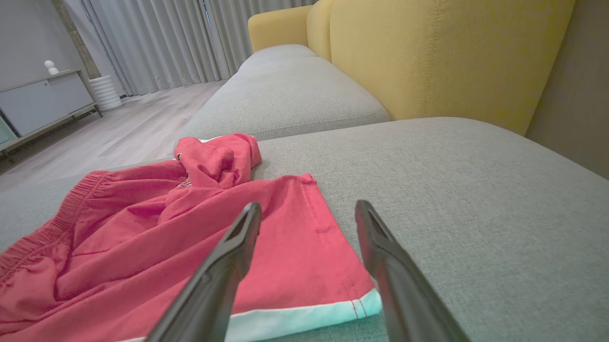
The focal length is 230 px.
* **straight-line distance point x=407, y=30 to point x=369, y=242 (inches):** 22.5
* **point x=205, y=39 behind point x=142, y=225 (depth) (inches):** 111.6
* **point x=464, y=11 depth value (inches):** 15.8
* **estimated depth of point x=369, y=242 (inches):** 3.4
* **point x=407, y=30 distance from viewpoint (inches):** 19.2
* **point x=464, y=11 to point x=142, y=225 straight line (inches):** 22.9
